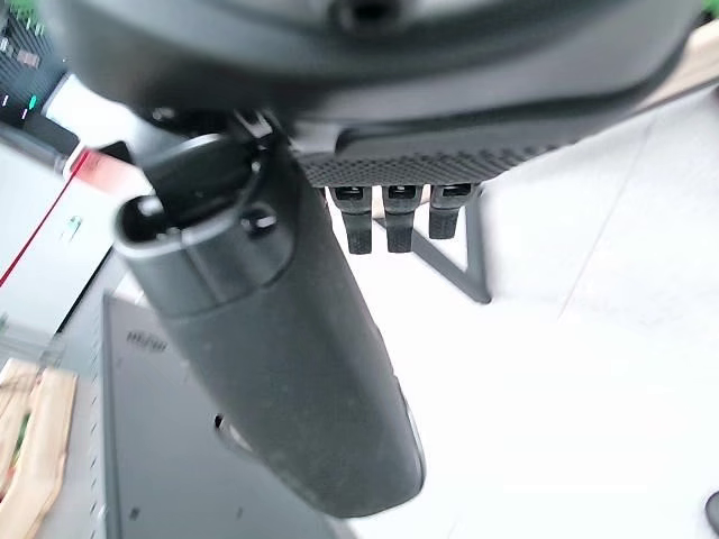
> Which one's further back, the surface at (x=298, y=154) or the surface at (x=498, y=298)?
the surface at (x=498, y=298)
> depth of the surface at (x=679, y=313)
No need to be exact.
0.43 meters
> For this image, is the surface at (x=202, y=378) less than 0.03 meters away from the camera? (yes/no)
no
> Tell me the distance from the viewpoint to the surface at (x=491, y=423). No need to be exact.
0.53 meters
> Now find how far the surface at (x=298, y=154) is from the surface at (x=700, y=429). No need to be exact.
0.54 meters
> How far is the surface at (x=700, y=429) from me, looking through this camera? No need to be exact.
0.37 meters
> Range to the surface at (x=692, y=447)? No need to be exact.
0.37 meters
